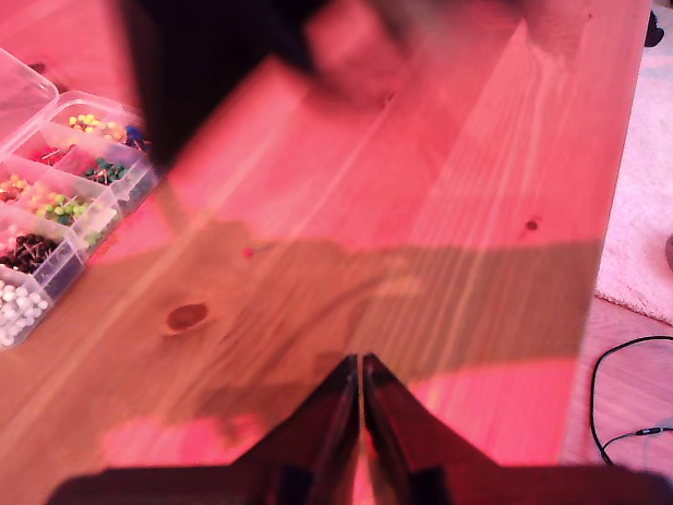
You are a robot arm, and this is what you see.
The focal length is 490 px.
depth order the spot at [45, 57] vs the spot at [39, 201] - farther = the spot at [45, 57]
the spot at [227, 323] distance to camera = 20.1 cm
the spot at [565, 27] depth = 35.8 cm
the spot at [524, 93] camera distance = 30.7 cm
the spot at [509, 93] depth (from camera) = 30.6 cm
the spot at [508, 161] z distance from camera = 26.8 cm
